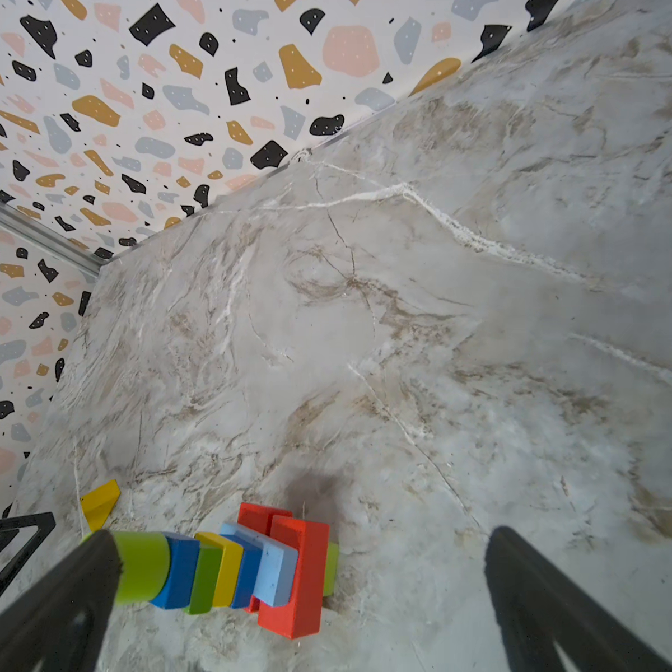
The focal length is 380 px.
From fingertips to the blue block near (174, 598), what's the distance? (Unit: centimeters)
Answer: ~14.1 cm.
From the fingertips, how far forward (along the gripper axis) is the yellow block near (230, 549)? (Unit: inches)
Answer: ~3.3 in.
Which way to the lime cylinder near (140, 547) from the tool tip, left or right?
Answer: Left.
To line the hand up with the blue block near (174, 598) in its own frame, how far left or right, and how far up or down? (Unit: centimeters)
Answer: 6.4 cm to the left / 11.3 cm down.
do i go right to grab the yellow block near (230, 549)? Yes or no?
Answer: No.
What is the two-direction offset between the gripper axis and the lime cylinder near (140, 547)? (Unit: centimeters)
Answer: 7.9 cm to the left / 8.6 cm down.
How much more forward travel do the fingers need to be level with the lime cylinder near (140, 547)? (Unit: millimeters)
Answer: ~62 mm.
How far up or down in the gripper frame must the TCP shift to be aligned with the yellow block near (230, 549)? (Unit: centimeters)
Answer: 11.8 cm down.
